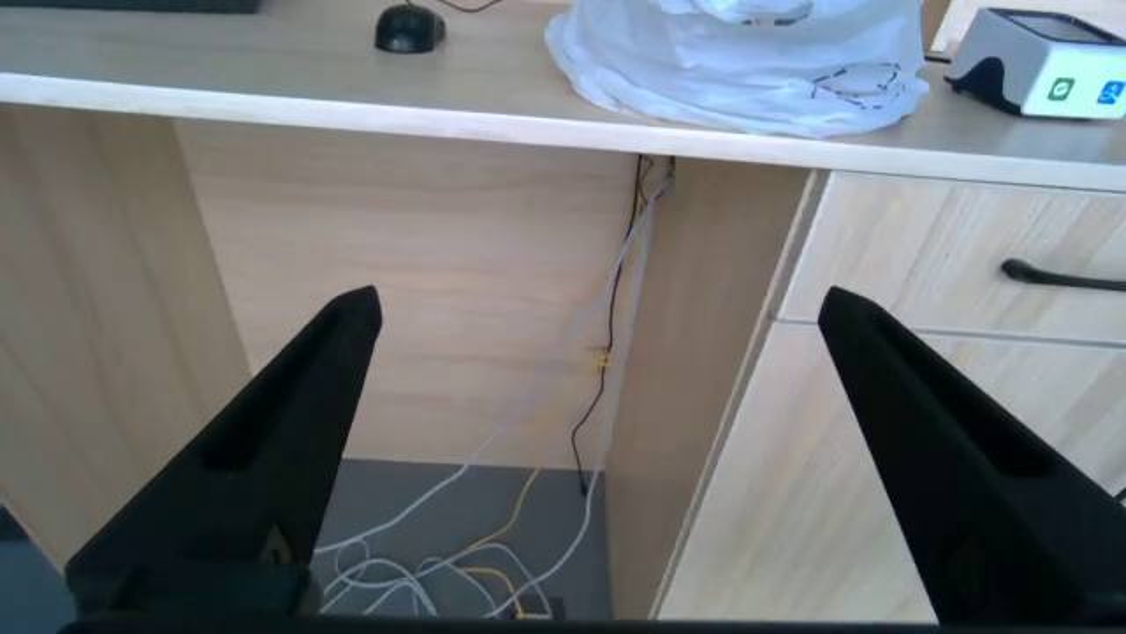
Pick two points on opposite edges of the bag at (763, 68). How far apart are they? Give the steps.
Actual size ≈ 24.0 cm
Endpoints: (560, 68), (921, 68)
Apparent size = 921 - 560 = 361 px
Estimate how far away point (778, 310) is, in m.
0.459
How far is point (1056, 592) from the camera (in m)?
0.067
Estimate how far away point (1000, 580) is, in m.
0.076
